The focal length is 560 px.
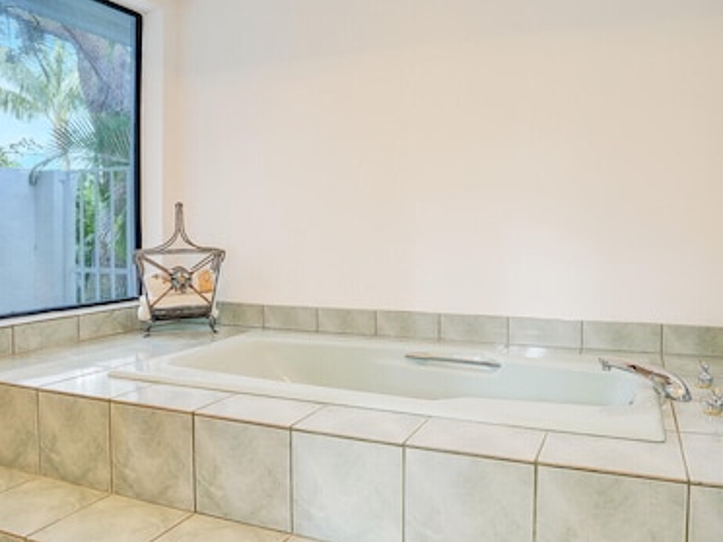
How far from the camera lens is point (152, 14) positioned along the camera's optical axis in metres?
2.96

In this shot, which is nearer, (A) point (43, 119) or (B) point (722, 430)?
(B) point (722, 430)

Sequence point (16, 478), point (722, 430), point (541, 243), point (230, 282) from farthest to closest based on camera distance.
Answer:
1. point (230, 282)
2. point (541, 243)
3. point (16, 478)
4. point (722, 430)

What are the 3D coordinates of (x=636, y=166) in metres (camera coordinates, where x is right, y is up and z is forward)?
(1.08, 0.41, 2.11)

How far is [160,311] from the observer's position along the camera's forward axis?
9.00 feet

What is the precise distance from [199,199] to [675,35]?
7.70ft

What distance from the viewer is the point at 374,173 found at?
2576 mm

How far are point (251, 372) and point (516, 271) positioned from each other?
1.24m

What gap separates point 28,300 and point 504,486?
86.9 inches

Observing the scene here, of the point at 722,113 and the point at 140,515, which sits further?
the point at 722,113

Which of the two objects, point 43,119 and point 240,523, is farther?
point 43,119

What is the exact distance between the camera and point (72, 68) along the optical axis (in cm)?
271

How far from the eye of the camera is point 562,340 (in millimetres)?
2268

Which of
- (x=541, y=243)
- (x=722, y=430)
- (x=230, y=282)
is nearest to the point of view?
(x=722, y=430)

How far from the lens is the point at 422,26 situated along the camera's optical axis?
7.97 feet

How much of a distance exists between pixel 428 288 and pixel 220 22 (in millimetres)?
1750

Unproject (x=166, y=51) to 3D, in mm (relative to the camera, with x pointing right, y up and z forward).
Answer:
(-1012, 1155, 2962)

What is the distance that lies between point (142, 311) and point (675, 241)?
236 cm

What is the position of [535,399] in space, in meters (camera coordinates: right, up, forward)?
(0.66, -0.48, 2.09)

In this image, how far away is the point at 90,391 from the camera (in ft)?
6.07

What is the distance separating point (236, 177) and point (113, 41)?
92 cm

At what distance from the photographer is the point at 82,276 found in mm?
2799

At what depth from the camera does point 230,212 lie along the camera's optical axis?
295cm
